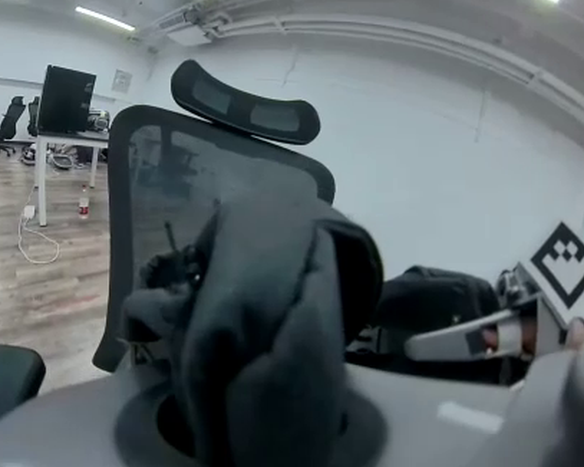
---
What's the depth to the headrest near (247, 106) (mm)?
478 mm.
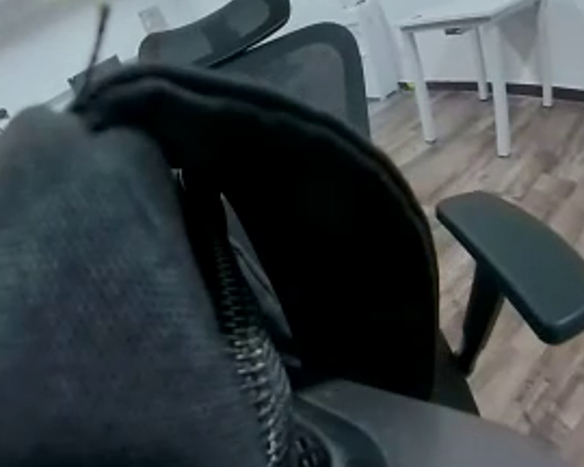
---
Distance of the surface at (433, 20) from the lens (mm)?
1467 mm.
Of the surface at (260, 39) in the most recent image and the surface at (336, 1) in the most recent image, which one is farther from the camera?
The surface at (336, 1) in the most recent image.
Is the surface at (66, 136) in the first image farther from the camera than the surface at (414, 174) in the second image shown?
No.
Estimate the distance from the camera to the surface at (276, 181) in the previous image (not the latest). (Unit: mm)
491 mm.
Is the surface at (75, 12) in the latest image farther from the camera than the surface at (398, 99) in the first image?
Yes.
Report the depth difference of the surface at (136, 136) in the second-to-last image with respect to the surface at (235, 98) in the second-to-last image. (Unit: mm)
-150 mm.
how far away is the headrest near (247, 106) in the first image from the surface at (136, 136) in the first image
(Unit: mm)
274 mm.
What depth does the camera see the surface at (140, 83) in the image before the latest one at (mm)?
3973 mm.
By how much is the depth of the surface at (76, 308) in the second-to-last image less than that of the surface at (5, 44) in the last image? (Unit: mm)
2724 mm.
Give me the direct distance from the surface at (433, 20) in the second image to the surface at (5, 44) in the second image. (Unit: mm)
6015 mm.
